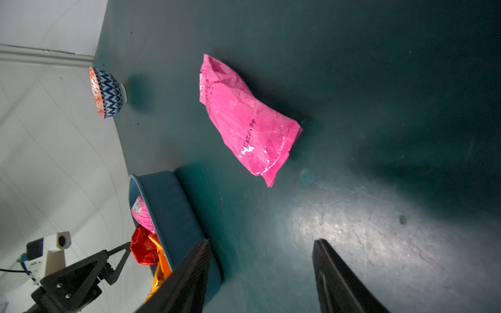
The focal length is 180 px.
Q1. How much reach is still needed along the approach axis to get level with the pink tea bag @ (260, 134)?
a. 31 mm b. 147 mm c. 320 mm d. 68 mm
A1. d. 68 mm

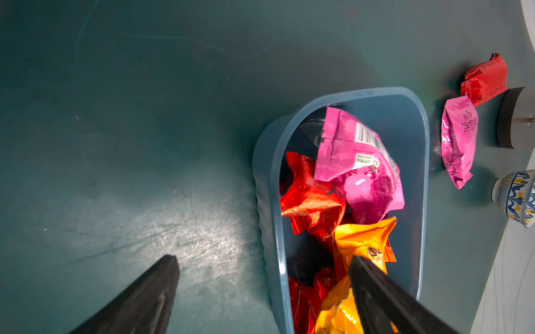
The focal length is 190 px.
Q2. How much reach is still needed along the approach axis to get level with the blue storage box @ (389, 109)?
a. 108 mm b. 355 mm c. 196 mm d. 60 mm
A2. a. 108 mm

